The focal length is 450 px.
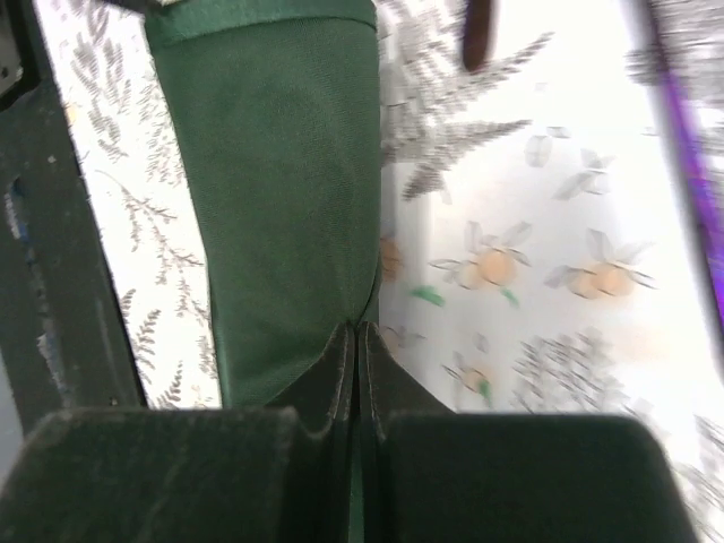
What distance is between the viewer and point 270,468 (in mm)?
32

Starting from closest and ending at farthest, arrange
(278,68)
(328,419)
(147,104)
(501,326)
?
1. (328,419)
2. (278,68)
3. (501,326)
4. (147,104)

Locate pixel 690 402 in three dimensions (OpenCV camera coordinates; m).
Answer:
(0.102, 0.039, 0.137)

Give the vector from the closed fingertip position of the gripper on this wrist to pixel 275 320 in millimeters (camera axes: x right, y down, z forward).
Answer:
(-30, -3, 11)

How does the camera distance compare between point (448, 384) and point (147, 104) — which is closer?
point (448, 384)

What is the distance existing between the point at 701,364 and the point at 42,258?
0.328m

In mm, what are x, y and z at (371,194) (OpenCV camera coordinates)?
(3, -27, 148)

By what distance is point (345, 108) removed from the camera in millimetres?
138

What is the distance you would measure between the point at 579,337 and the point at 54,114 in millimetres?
285

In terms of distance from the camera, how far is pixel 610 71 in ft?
0.443

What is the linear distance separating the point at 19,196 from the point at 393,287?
247mm

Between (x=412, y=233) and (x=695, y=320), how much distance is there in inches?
3.70

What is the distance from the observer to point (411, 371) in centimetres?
17.5

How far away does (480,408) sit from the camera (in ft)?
0.542

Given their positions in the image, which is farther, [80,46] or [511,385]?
[80,46]

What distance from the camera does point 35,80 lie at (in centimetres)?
24.8

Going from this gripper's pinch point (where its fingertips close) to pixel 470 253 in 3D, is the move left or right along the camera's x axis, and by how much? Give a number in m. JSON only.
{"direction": "right", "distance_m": 0.040}

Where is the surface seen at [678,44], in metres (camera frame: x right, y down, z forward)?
(0.091, -0.067, 0.127)

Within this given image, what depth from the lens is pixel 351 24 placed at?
0.134 m

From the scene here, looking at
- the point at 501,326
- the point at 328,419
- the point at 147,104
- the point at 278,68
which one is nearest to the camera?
the point at 328,419

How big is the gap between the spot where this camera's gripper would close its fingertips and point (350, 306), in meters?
0.010

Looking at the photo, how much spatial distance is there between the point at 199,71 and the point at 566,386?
15.5cm

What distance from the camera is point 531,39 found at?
0.143 meters

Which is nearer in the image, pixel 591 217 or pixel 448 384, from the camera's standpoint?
pixel 591 217

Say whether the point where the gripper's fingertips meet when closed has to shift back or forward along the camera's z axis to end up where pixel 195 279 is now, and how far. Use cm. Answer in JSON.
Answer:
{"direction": "forward", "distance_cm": 6.7}

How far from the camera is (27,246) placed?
27.1 centimetres

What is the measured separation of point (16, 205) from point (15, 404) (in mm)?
135
